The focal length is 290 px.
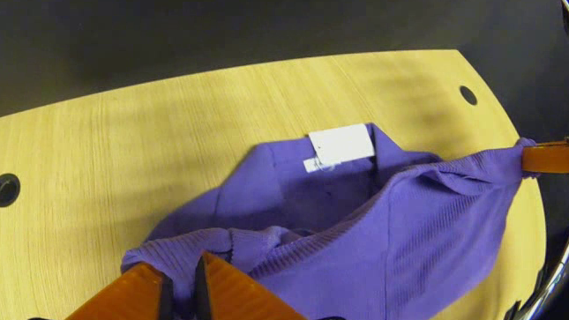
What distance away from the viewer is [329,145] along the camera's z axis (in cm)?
38.3

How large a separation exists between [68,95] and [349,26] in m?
0.454

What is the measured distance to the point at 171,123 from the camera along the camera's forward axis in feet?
1.154

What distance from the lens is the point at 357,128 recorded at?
1.336ft

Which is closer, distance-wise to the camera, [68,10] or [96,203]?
[68,10]

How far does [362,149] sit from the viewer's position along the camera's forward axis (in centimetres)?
39.3

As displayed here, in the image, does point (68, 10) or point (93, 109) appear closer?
point (68, 10)

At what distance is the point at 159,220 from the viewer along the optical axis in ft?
0.951

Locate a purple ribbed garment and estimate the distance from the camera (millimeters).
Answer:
(395,232), 320 millimeters

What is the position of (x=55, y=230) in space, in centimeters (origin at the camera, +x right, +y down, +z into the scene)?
(-26.5, 10.7, 24.7)

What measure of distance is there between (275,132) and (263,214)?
12.7 cm

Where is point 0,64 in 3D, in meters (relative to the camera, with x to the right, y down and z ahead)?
(-0.329, -0.134, 0.190)

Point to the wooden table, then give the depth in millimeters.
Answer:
(58,197), 266 millimeters

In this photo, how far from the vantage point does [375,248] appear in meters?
0.304

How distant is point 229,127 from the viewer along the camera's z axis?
0.368 m

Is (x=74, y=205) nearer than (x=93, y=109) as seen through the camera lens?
Yes

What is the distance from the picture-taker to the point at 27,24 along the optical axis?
0.165 meters

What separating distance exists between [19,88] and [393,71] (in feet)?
2.081

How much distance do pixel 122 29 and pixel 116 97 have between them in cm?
14.2
